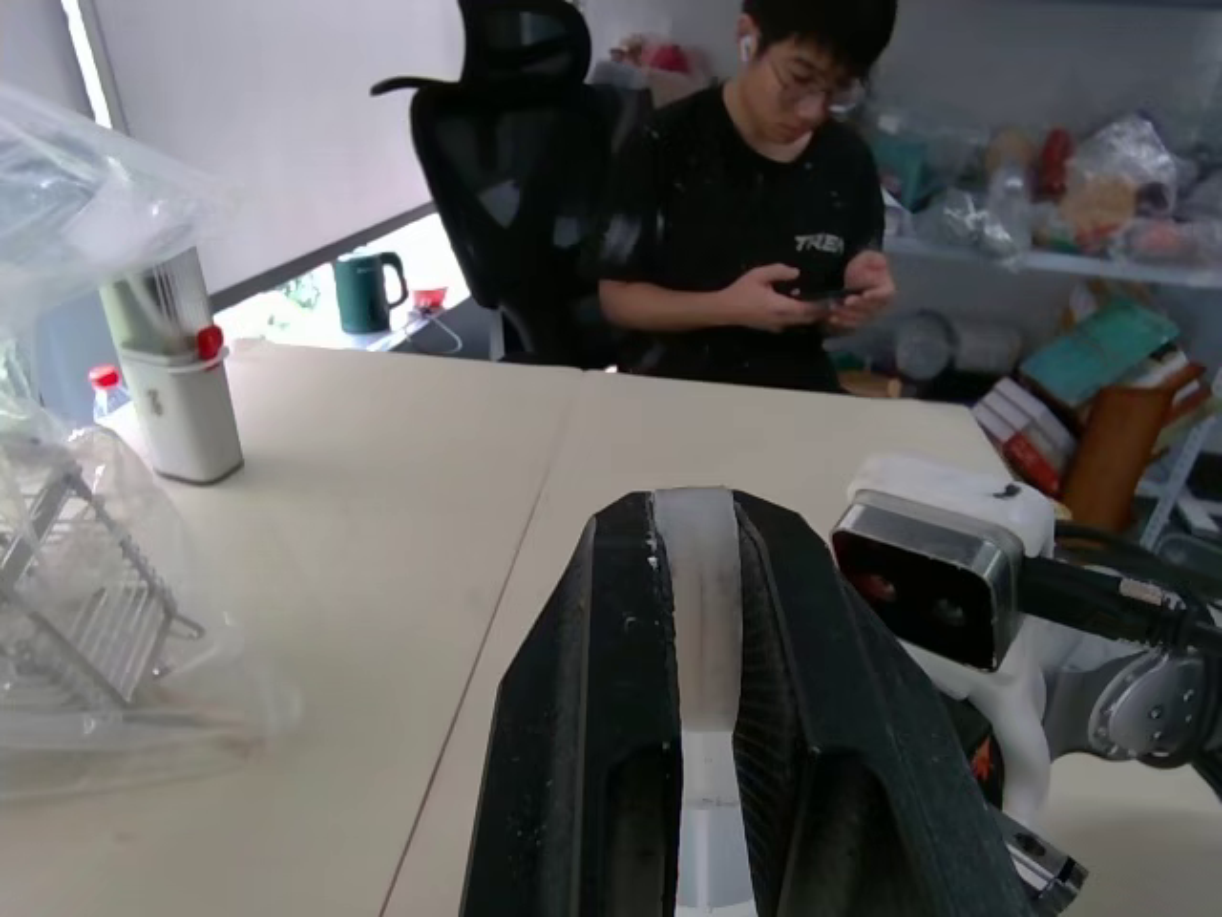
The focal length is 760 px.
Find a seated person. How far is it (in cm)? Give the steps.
Location: (802, 193)
Endpoints: (609, 193), (882, 197)
Apparent size = √((882 − 609)² + (197 − 193)²) = 273 px
True size ≈ 37.8 cm
Distance = focal length × true size / apparent size = 760 × 37.8 / 273 = 105.2 cm
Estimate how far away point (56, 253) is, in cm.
27.2
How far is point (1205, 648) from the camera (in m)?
0.159
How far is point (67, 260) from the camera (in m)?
0.275
